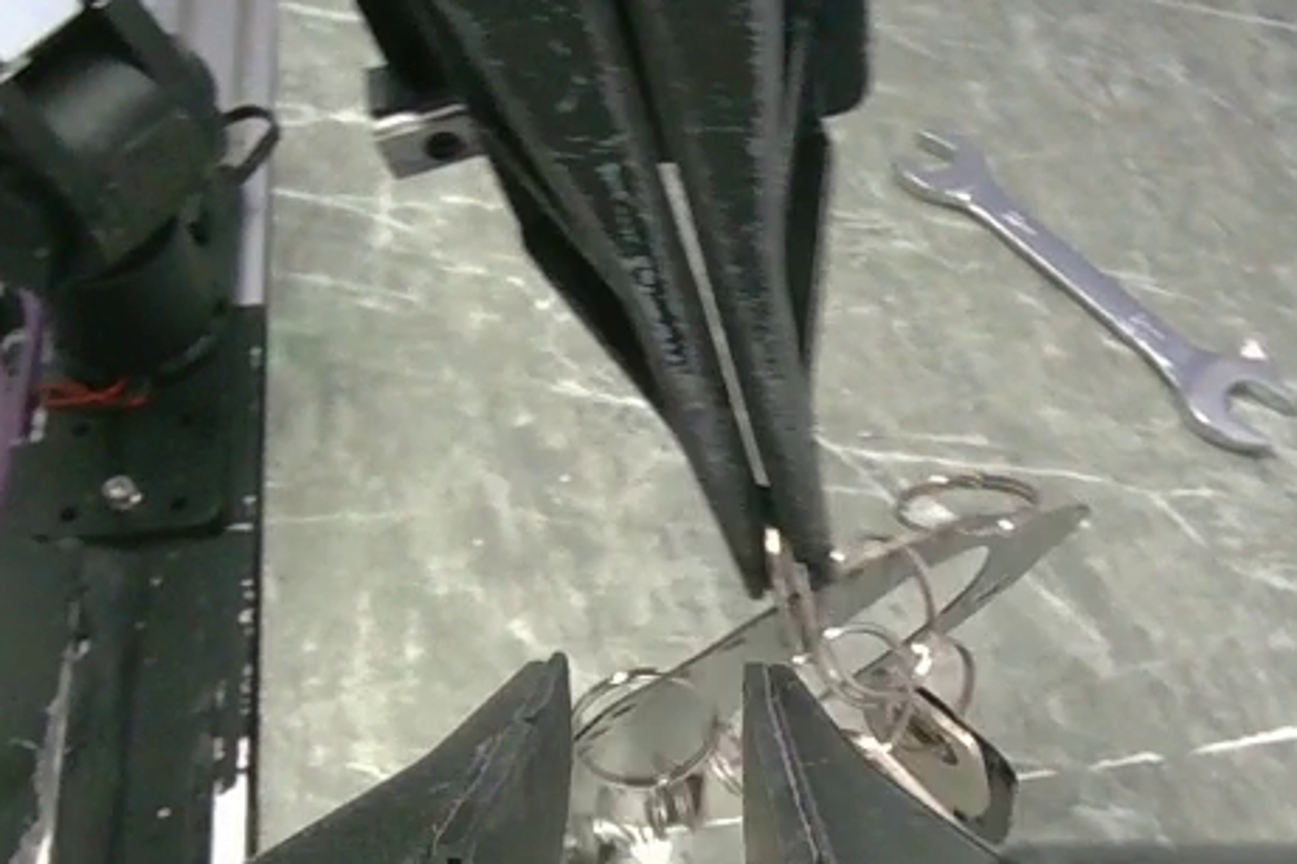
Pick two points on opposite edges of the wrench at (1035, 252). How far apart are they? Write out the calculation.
Actual size: about 18.5 cm
Edges: (917, 166), (1230, 396)
Size in pixels = sqrt((1230 - 917)^2 + (396 - 166)^2) = 388 px
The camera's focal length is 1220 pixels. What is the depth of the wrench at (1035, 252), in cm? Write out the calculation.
Distance from the camera = focal length * actual size / size in pixels = 1220 * 18.5 / 388 = 58.2 cm
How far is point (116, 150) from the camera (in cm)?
39.2
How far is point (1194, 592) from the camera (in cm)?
48.1
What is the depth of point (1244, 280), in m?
0.576
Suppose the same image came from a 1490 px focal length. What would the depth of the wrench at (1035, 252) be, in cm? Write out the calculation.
Distance from the camera = focal length * actual size / size in pixels = 1490 * 18.5 / 388 = 71.0 cm
